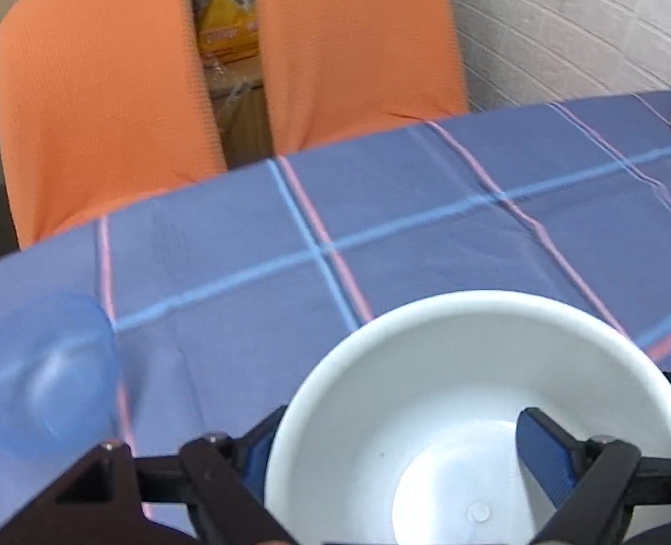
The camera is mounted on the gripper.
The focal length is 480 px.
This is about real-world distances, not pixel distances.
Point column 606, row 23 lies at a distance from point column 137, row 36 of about 72.0 centimeters.
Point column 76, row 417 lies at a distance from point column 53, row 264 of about 13.7 centimeters.
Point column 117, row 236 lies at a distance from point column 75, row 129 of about 43.7 centimeters.
